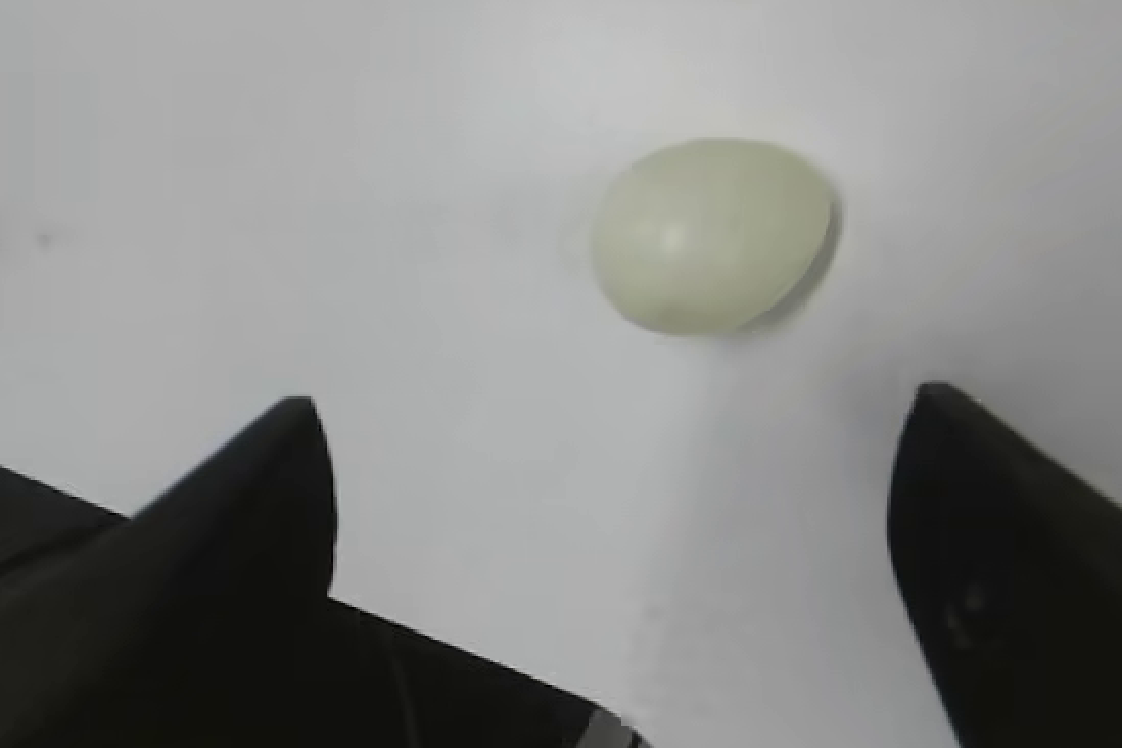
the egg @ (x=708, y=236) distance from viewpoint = 23 centimeters
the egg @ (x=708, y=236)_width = 6 centimeters
